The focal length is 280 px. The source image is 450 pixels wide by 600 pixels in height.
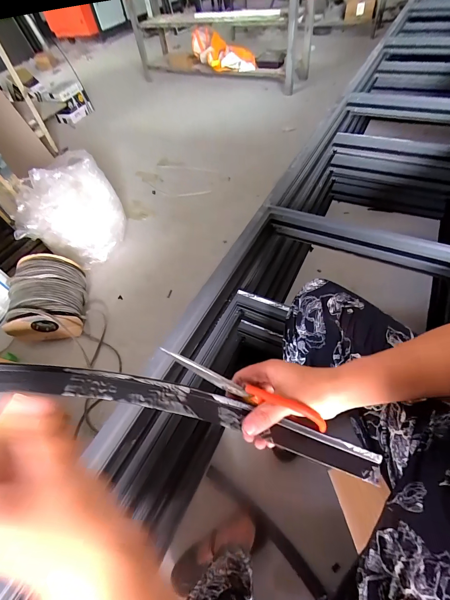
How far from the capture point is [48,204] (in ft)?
3.700

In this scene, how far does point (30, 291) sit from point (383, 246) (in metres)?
1.174

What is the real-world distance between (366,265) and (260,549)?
1000 millimetres

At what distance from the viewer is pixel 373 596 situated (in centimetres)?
31.2

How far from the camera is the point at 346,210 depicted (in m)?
1.436

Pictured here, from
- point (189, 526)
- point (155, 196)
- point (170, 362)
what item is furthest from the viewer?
point (155, 196)

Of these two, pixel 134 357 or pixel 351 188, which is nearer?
pixel 134 357

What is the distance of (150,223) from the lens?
1.515 m

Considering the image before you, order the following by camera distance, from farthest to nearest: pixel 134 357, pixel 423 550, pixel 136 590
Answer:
pixel 134 357, pixel 423 550, pixel 136 590

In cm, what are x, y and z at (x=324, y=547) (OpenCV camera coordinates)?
(24.9, 61.7, 69.7)

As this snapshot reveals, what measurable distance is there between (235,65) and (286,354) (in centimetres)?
256.9

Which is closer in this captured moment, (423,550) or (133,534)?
(133,534)

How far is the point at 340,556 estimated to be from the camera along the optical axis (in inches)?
26.86

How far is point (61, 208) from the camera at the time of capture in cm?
117.7

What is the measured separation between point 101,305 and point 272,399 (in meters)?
1.145

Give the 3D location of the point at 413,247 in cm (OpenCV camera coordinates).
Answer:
(51.3, -14.3, 76.1)

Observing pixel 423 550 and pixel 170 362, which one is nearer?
pixel 423 550

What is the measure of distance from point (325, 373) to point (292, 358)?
308 mm

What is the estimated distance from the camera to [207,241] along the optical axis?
1356mm

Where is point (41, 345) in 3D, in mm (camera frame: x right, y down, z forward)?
(-755, 186, 1149)

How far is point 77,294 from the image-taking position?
1.133 metres

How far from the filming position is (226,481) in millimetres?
785

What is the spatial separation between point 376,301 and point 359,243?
41.8cm
